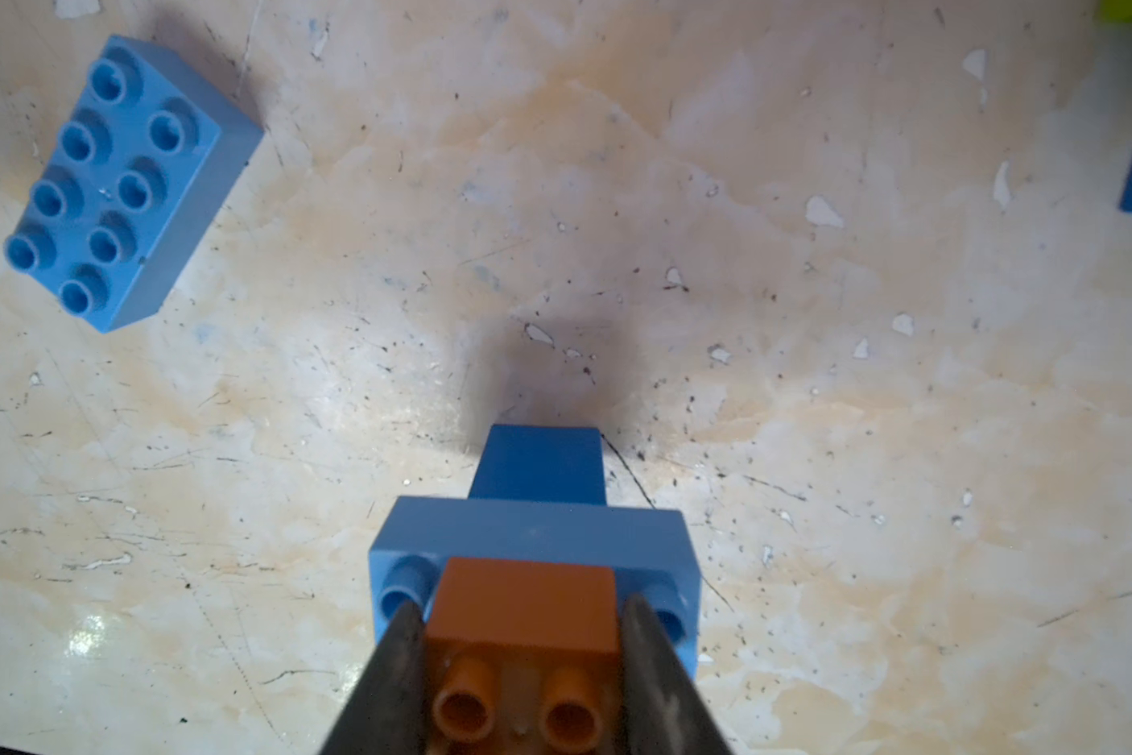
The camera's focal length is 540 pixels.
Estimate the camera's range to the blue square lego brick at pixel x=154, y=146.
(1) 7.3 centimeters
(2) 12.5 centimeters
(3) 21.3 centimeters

(2)

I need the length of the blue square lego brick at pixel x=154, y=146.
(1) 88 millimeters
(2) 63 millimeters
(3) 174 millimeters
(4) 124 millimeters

(2)

